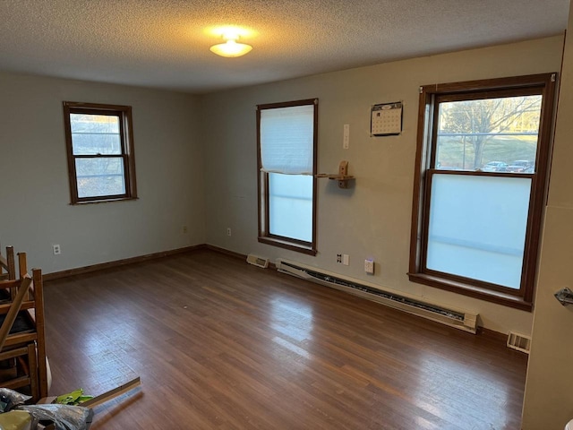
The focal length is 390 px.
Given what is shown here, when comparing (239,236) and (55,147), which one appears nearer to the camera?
(55,147)

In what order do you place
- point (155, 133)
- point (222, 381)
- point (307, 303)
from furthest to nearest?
point (155, 133), point (307, 303), point (222, 381)

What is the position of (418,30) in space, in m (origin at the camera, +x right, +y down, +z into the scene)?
(0.88, -1.23, 2.56)

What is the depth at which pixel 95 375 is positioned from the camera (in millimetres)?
2582

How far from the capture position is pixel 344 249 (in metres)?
4.16

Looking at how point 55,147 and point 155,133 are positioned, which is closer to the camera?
point 55,147

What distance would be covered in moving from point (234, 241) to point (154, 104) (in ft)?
7.06

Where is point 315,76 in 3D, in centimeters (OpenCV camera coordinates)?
(31, -149, 414)

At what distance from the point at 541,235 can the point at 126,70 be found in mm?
3966

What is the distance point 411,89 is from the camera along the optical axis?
3412 millimetres

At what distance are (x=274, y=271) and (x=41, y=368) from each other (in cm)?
292

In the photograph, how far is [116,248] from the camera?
5.08m

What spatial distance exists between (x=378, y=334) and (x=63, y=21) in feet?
10.3

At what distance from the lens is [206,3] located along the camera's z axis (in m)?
2.09

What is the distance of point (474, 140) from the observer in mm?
3176

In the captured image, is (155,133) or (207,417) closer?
(207,417)

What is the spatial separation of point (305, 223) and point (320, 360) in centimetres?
210

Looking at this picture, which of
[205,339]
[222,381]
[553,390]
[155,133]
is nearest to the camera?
[553,390]

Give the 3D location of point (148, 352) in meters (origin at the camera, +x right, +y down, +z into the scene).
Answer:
(-1.04, 1.03, 2.90)

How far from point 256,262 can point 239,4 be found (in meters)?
3.46

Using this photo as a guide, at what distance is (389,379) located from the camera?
255cm

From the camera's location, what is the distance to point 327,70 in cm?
391

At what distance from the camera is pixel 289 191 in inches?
188
